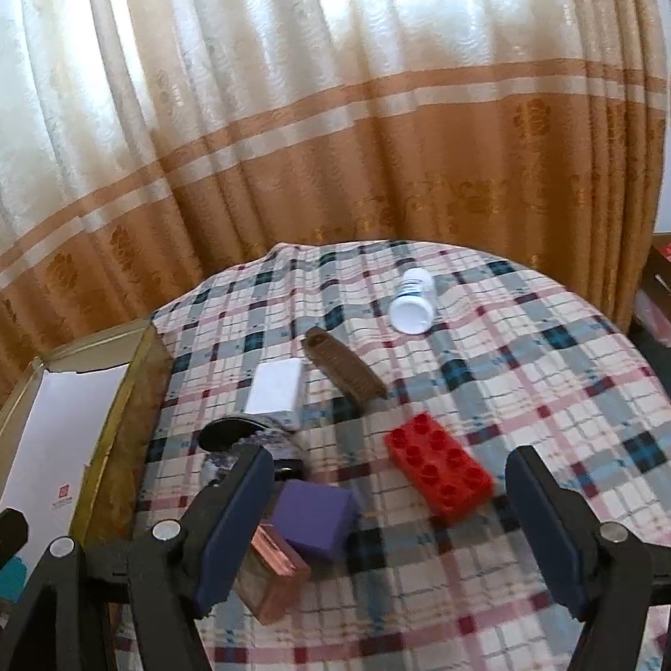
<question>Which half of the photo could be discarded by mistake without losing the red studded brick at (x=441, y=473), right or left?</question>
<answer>Left.</answer>
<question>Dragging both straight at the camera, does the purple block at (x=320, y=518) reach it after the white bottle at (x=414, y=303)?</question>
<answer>No.</answer>
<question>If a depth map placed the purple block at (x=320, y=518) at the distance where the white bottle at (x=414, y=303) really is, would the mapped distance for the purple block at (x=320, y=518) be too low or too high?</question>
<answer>Too high.</answer>
